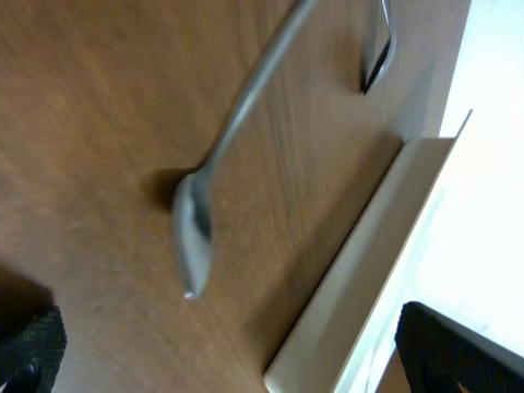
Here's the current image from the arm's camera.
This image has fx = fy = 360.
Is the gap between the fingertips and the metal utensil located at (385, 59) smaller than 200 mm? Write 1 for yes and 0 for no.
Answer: 1
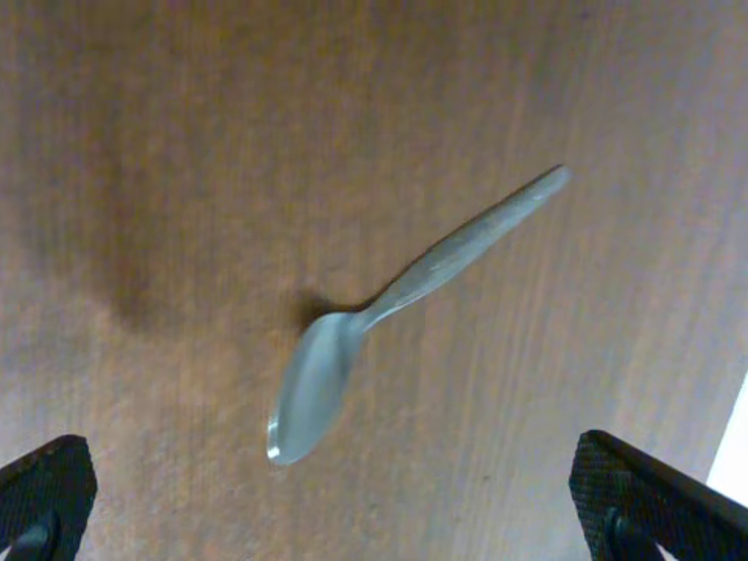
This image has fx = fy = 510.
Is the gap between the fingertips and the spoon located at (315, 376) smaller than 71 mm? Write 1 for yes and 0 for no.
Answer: 1
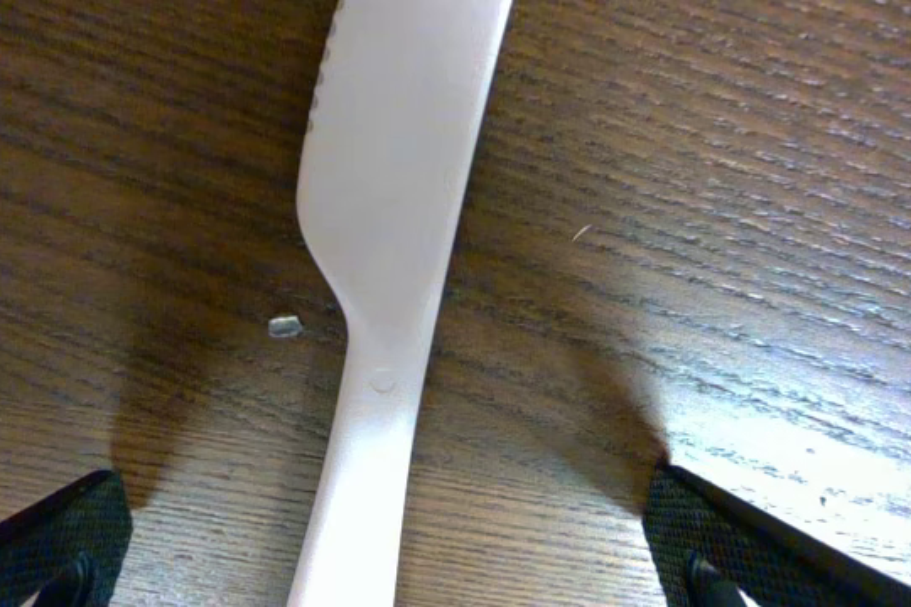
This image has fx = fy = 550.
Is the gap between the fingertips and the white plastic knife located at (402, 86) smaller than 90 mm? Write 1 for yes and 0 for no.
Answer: 1
